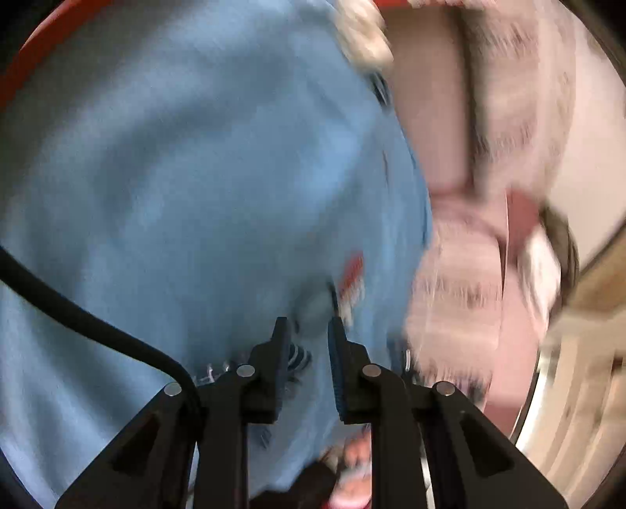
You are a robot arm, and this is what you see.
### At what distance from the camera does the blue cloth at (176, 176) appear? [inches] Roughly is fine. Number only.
4

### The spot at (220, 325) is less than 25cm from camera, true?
Yes.

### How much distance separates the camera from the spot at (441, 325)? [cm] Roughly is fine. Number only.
61

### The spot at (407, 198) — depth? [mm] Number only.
485

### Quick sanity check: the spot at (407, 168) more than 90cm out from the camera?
No.

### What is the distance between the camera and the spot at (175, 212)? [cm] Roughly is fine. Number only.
10

